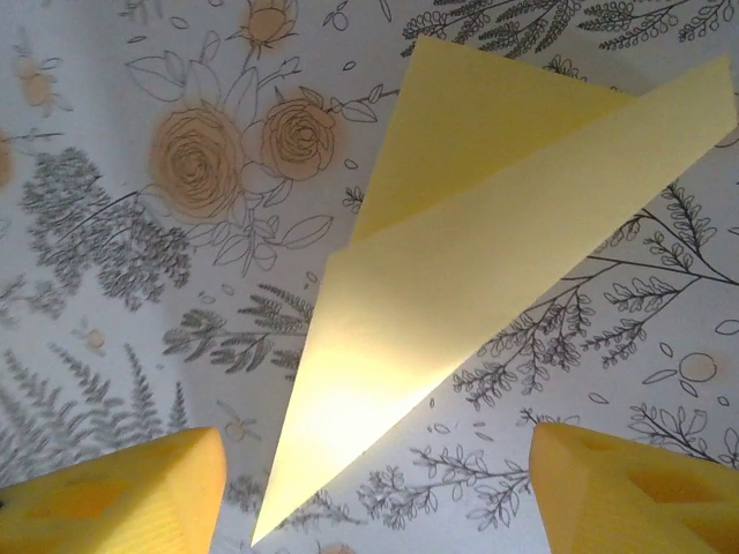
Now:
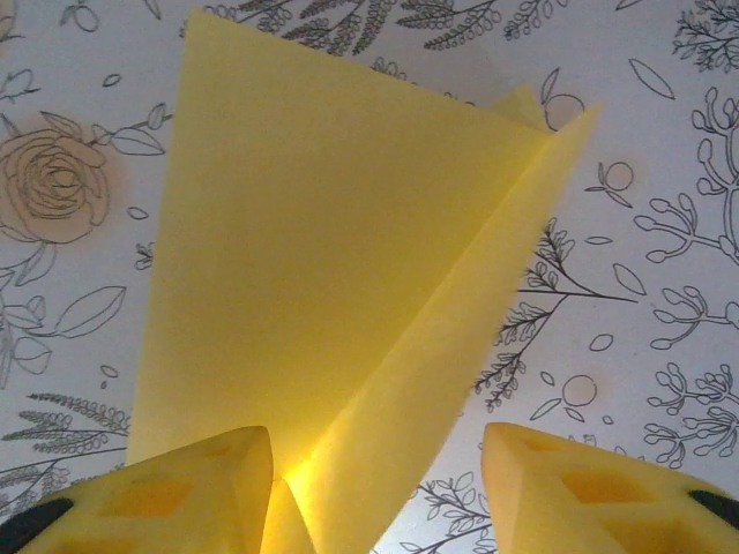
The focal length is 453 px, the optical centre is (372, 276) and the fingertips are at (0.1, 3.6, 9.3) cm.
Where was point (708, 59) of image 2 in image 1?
out of view
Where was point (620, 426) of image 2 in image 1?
[734, 410]
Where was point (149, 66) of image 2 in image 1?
[377, 56]
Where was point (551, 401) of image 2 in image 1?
[666, 370]
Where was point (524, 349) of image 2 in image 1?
[648, 319]
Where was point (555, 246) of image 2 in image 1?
[696, 231]
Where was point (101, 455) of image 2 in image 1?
[295, 337]
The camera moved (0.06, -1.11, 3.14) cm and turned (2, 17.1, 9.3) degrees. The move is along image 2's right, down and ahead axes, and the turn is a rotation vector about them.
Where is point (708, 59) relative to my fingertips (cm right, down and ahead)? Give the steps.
Same point in image 1: out of view, so can't triangulate
Depth by eye ≈ 10.4 cm
Right of the camera = (x - centre x) * depth / focal length = (708 - 372) * 10.4 / 453 = 7.7 cm
Down from the camera = (y - centre y) * depth / focal length = (59 - 276) * 10.4 / 453 = -5.0 cm
Offset = (right, down, depth) - fingertips = (7.7, -5.0, 10.4) - (0.1, 3.6, 9.3) = (7.6, -8.6, 1.1) cm
Is that point where the fingertips would close? no
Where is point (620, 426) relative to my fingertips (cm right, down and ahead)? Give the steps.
Same point in image 1: (734, 410)
Lens distortion: small
Without the rotation = (734, 410) rotated by (-2, -17.1, -9.3) degrees = (567, 362)
Parallax in y = 362 - 426 = -64 px
Pixels from centre = 362 - 276 = 86 px
Depth = (focal length * move down - pixels from centre * move ahead) / parallax = (453 * (-1.11) - 86 * 3.14) / (-64) = (-502.83 - 270.04) / (-64) = -772.87 / (-64) = 12.1 cm
Right of the camera = (x - centre x) * depth / focal length = (620 - 372) * 12.1 / 453 = 6.6 cm
Down from the camera = (y - centre y) * depth / focal length = (426 - 276) * 12.1 / 453 = 4.0 cm
Offset = (right, down, depth) - fingertips = (6.6, 4.0, 12.1) - (0.1, 3.6, 9.3) = (6.5, 0.4, 2.8) cm
Is that point where the fingertips would close? no
